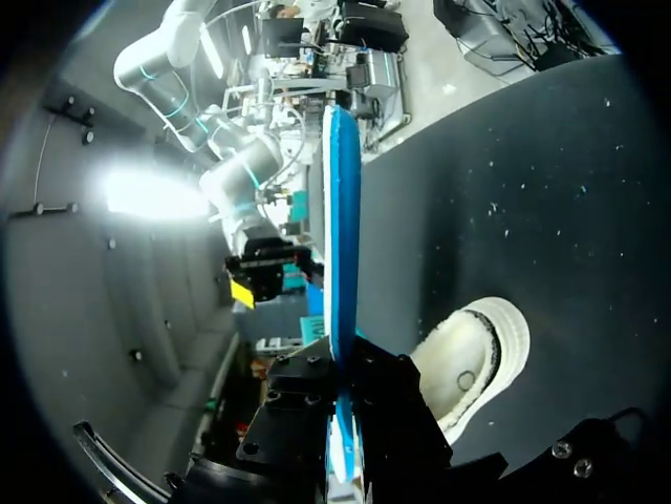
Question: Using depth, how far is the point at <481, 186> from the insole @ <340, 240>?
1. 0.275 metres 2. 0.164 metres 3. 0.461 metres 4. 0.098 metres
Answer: 2. 0.164 metres

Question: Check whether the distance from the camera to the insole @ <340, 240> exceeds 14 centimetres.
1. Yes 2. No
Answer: 2. No

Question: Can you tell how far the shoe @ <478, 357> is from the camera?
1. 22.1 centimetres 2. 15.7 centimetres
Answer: 2. 15.7 centimetres

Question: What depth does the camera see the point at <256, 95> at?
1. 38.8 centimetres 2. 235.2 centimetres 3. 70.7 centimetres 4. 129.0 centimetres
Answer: 4. 129.0 centimetres

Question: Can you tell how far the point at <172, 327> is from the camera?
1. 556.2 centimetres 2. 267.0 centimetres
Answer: 2. 267.0 centimetres

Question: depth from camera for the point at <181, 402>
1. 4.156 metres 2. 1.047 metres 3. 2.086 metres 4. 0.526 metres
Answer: 3. 2.086 metres

